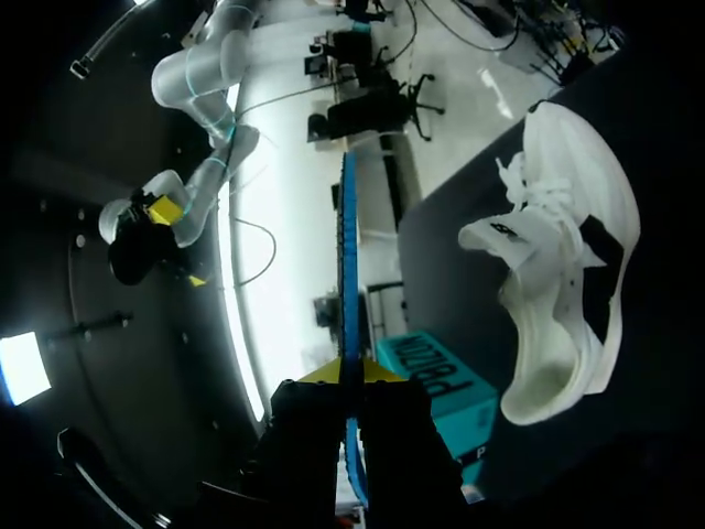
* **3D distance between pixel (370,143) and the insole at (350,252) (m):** 3.63
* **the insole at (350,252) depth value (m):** 0.11
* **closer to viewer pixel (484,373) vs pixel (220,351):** pixel (484,373)
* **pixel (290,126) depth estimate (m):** 3.05
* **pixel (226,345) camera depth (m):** 2.78
